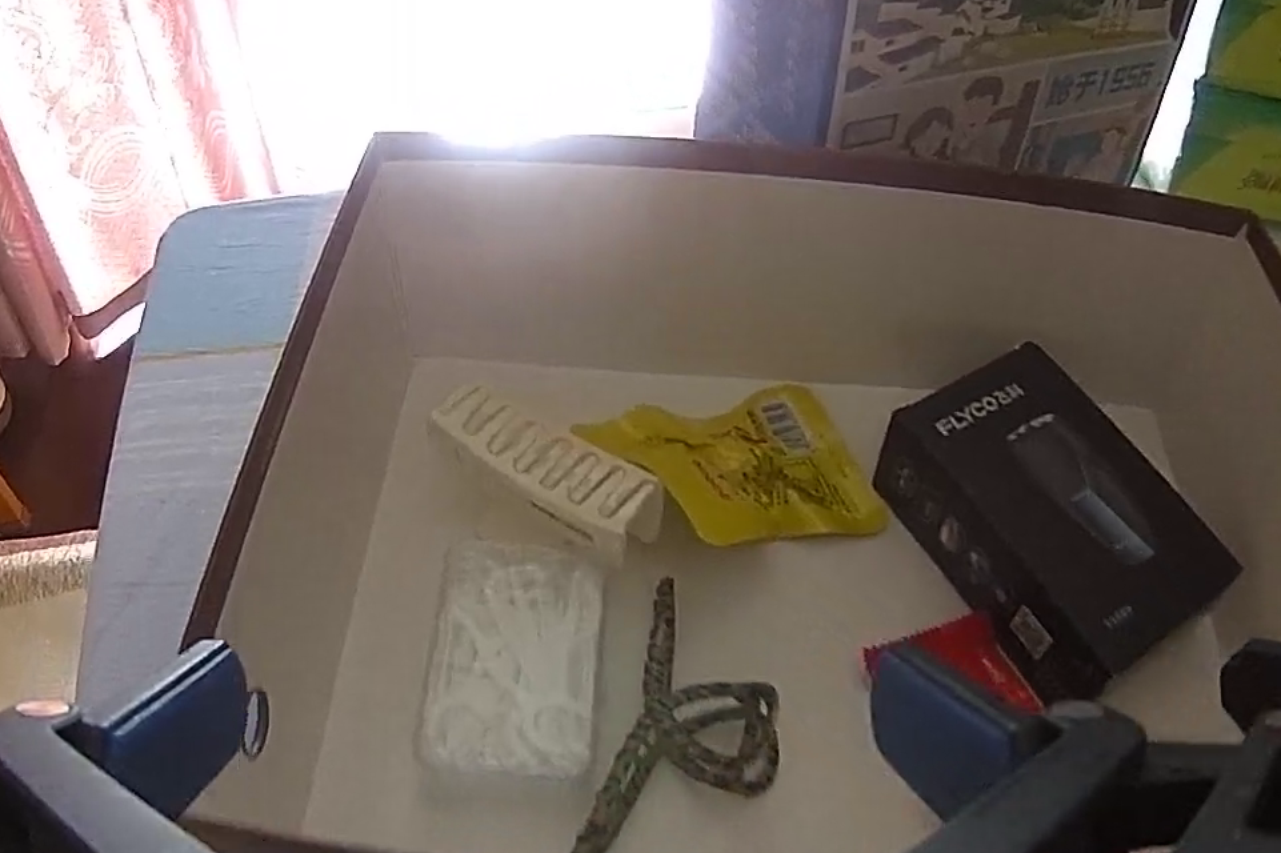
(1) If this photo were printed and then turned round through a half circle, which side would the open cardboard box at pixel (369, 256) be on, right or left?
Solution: right
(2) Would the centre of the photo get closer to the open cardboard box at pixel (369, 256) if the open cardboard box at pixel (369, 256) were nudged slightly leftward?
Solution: no
